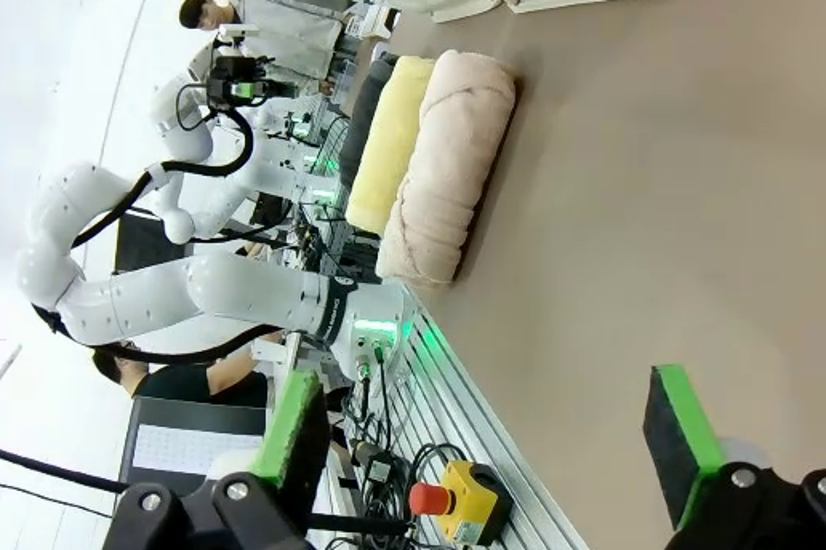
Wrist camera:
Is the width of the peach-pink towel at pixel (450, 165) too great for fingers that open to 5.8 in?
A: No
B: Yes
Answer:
A: No
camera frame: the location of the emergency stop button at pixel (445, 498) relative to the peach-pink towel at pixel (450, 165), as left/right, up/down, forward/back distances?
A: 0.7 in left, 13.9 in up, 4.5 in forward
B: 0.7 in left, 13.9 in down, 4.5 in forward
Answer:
B: 0.7 in left, 13.9 in down, 4.5 in forward
